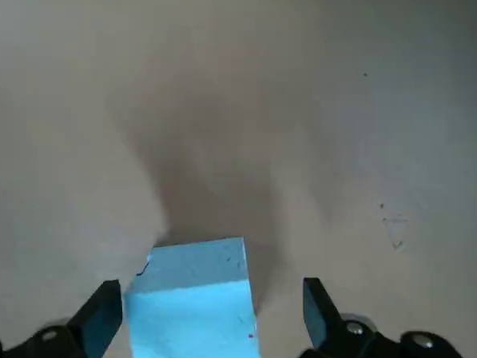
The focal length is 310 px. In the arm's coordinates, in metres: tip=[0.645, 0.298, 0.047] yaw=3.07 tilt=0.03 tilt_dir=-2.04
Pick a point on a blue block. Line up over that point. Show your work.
Blue block: at (191, 311)
Where the gripper would land: (215, 280)
Offset right in the image ≈ -0.010 m
Offset up in the image ≈ -0.006 m
Image right, in the arm's axes = (cos(yaw), sin(yaw)) = (cos(3.07), sin(3.07)) = (-0.997, 0.072)
Image up, in the arm's axes = (-sin(yaw), cos(yaw)) = (-0.072, -0.997)
Move = offset right * image right + offset up * image up = -0.010 * (-0.997, 0.072) + (-0.006) * (-0.072, -0.997) = (0.010, 0.005) m
New position = tip + move = (0.645, 0.298) + (0.010, 0.005) = (0.655, 0.303) m
Length of the move = sqrt(0.010^2 + 0.005^2) = 0.011 m
Lined up before the move (within 0.02 m)? 0.011 < 0.02, so yes
